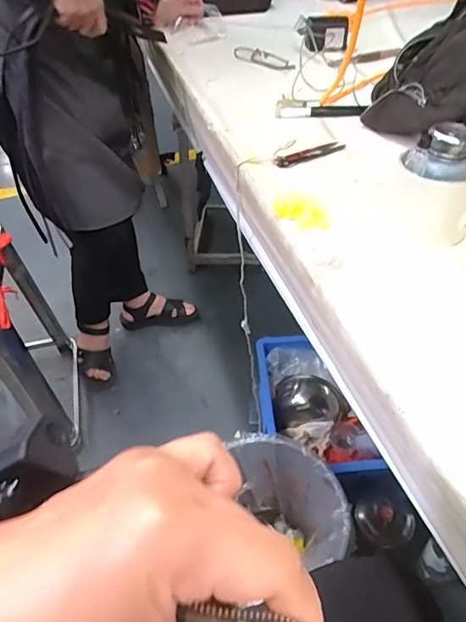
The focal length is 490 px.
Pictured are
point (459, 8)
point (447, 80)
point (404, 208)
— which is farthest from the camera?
point (459, 8)

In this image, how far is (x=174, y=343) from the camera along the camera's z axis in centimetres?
149.7

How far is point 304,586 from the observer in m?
0.157

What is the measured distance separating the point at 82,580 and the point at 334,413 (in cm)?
101.6

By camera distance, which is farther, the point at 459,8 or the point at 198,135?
the point at 198,135

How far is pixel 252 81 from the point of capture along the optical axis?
2.904ft

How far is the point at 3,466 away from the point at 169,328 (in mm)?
1289

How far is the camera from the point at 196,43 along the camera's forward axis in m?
0.992

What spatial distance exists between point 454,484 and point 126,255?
0.985 m

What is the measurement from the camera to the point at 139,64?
142.1cm

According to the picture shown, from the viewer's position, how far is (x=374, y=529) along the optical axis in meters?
0.974

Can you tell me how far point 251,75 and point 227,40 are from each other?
0.450 ft

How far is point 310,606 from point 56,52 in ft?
2.651

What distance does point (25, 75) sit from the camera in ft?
2.460

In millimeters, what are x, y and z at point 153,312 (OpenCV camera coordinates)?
(-240, 4, 1478)

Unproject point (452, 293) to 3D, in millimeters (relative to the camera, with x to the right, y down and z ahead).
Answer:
(198, -16, 441)

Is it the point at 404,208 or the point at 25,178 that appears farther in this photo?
the point at 25,178

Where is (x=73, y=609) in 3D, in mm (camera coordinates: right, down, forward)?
(-47, 87, 142)

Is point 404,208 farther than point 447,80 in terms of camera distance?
No

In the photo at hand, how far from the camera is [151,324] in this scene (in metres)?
1.493

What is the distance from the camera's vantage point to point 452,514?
329 mm

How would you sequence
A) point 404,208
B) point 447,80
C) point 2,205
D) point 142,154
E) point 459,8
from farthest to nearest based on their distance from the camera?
point 2,205 > point 142,154 > point 459,8 > point 447,80 > point 404,208

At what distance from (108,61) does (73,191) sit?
0.248 meters
